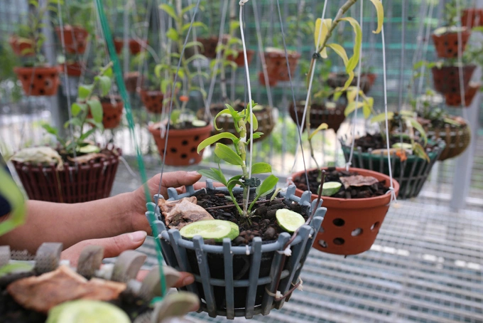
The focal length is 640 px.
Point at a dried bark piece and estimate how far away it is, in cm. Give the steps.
Position in the image: (61, 289)
Endpoints: (8, 292), (125, 286)
Size in the image = sqrt((125 - 8)^2 + (292 - 286)^2) = 117 px
Actual size: about 10.7 cm
Distance = focal length * actual size / size in the image = 640 * 10.7 / 117 = 58.5 cm
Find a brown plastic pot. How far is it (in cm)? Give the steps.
Position in the image: (351, 219)
Endpoints: (320, 250), (393, 179)
Size in the image = sqrt((393 - 320)^2 + (250 - 179)^2) = 102 px
Actual size: about 15.5 cm
Distance = focal length * actual size / size in the image = 640 * 15.5 / 102 = 97.3 cm
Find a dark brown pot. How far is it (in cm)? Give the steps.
Position in the image: (69, 180)
Endpoints: (23, 184), (115, 174)
Size in the image = sqrt((115 - 23)^2 + (184 - 174)^2) = 93 px
Actual size: about 17.3 cm
Distance = focal length * actual size / size in the image = 640 * 17.3 / 93 = 119.1 cm
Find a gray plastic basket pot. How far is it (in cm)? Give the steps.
Position in the image: (239, 264)
Endpoints: (170, 265), (305, 257)
Size in the image = sqrt((305 - 170)^2 + (265 - 257)^2) = 135 px
Actual size: about 15.5 cm
Distance = focal length * actual size / size in the image = 640 * 15.5 / 135 = 73.5 cm
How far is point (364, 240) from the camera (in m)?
0.994
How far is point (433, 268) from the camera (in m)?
1.386
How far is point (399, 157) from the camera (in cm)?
115.9
